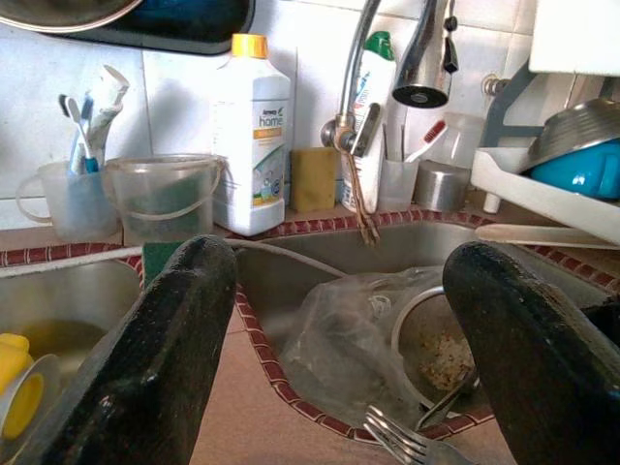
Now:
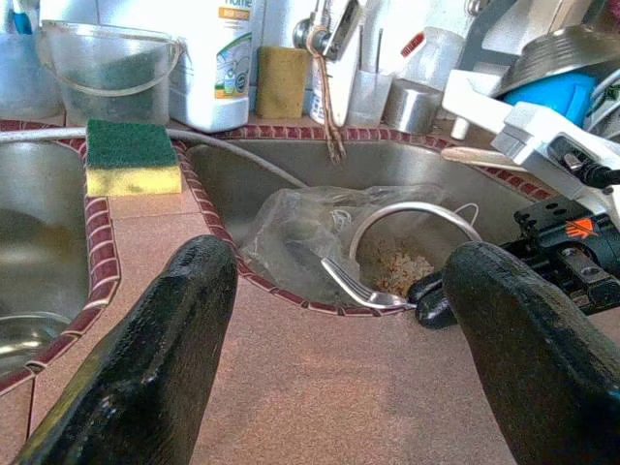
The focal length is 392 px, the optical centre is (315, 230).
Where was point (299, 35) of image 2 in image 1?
[327, 134]
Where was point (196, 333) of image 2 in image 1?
on the gripper
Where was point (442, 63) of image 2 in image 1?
[465, 144]
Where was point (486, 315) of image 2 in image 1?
on the gripper
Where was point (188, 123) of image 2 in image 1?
[230, 228]
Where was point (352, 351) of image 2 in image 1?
out of view
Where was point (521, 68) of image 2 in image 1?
[547, 143]
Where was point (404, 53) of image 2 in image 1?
[427, 139]
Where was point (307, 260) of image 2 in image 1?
[349, 352]
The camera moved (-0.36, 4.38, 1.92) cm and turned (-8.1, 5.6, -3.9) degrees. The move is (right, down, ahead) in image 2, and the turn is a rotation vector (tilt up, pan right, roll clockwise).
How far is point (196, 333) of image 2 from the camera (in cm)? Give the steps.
Match in image 1: it moves with the camera, so can't triangulate
Depth by eye: about 7.3 cm
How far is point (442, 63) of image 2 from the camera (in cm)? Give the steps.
Match in image 1: (465, 144)
Lens distortion: small
With the camera's turn undone = (465, 144) rotated by (8.1, -5.6, 3.9) degrees = (435, 97)
Shift in y = 97 - 63 = 34 px
Pixels from centre = 97 - 230 = -133 px
Depth = (focal length * move down - pixels from centre * move ahead) / shift = (392 * 4.38 - (-133) * 1.92) / 34 = (1716.96 - (-255.36)) / 34 = 1972.32 / 34 = 58.0 cm
